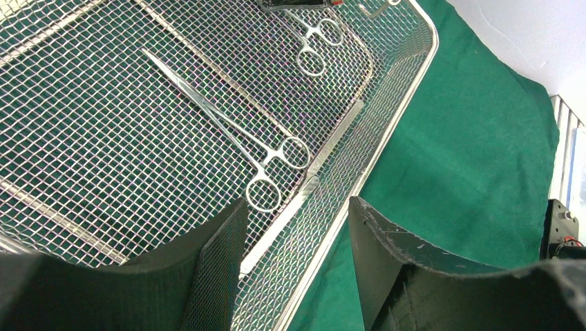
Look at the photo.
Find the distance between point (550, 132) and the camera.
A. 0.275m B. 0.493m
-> B
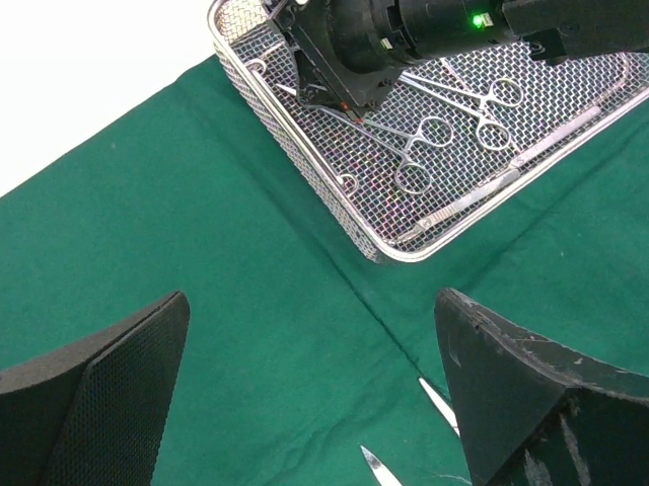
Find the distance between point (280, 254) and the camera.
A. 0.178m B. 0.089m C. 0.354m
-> C
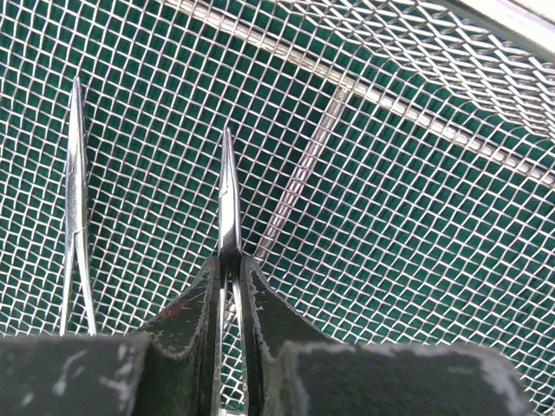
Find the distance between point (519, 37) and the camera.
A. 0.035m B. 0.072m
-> B
